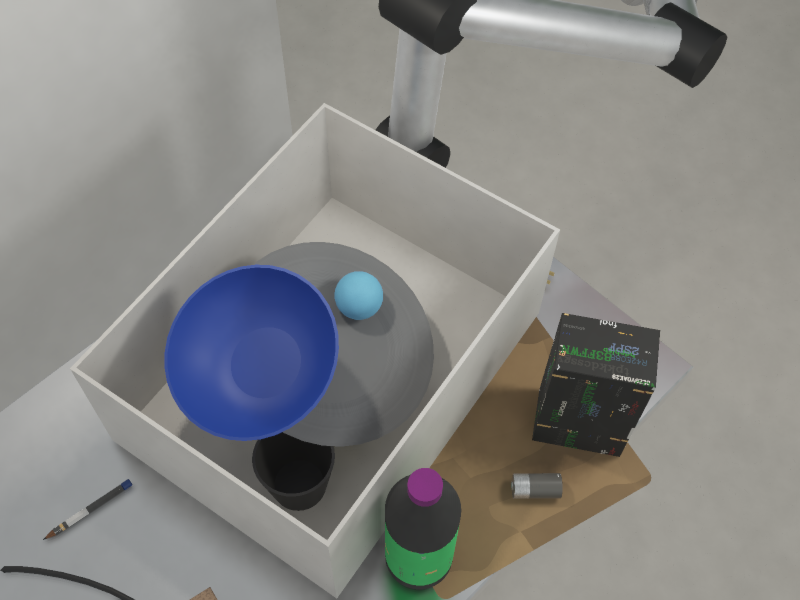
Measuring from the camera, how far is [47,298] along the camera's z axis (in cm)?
140.5

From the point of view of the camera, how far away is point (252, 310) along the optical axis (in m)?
1.003

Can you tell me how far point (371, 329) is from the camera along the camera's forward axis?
3.549 feet

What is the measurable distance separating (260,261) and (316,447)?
20.3 cm

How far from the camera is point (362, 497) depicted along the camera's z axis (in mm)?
883

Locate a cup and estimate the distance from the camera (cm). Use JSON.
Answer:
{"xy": [293, 470], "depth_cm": 106.7}

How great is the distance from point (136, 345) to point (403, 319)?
0.281 m

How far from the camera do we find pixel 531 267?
1007 millimetres

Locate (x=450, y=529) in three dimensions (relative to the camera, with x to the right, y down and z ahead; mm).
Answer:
(45, 203, 892)

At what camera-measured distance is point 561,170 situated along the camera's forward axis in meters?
2.266

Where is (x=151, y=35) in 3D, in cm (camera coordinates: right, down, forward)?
(-30.3, -32.2, 122.8)

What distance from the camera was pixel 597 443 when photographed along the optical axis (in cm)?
106.8

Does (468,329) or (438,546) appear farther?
(468,329)

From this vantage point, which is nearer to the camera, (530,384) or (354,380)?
(354,380)

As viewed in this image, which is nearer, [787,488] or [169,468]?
[169,468]

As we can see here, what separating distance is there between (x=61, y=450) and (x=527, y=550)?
1.659 ft

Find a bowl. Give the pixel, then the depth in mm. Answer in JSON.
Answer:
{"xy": [251, 352], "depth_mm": 998}

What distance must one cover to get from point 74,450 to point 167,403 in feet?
0.356

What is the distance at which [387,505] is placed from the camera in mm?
904
